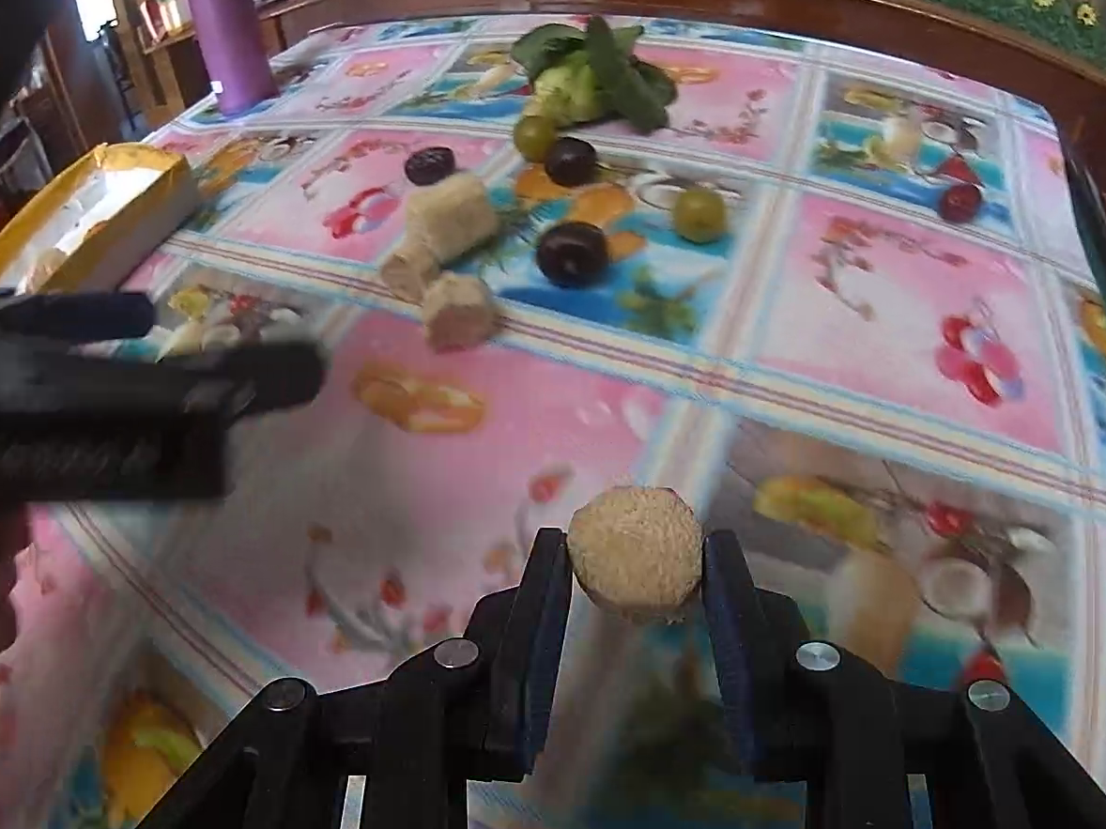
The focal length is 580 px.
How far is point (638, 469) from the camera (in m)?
0.166
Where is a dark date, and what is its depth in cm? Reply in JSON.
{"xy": [430, 164], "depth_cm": 26.3}
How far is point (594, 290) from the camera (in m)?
0.217
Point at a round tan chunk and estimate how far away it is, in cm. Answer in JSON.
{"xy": [634, 553], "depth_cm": 11.3}
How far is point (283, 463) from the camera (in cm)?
16.6
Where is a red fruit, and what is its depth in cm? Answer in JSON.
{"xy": [961, 200], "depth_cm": 24.7}
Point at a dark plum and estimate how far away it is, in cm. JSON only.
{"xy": [573, 253], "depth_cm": 20.5}
